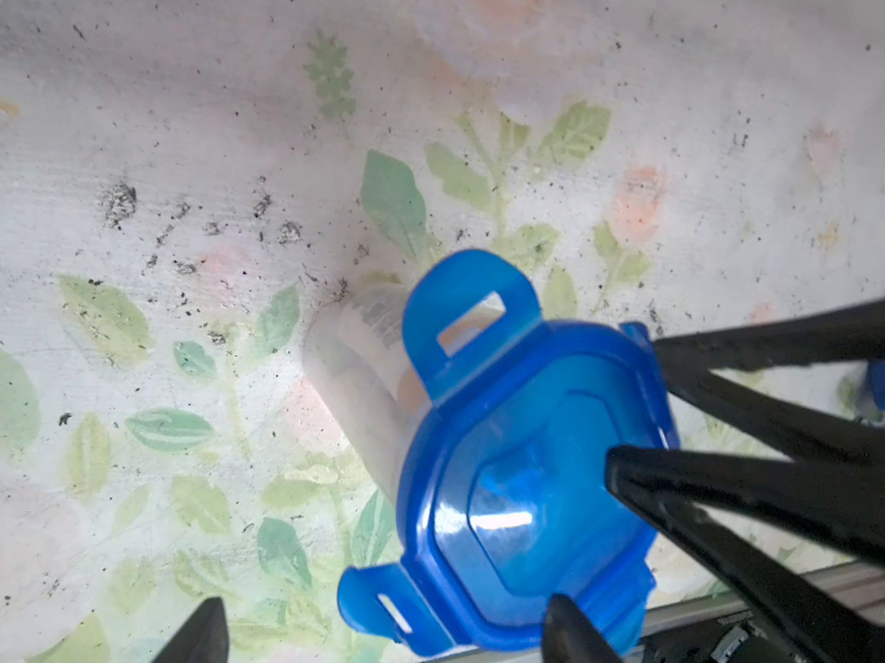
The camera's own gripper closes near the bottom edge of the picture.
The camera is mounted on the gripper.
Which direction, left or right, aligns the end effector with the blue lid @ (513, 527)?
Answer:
right
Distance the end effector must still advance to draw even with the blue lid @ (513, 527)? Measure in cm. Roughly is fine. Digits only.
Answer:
4
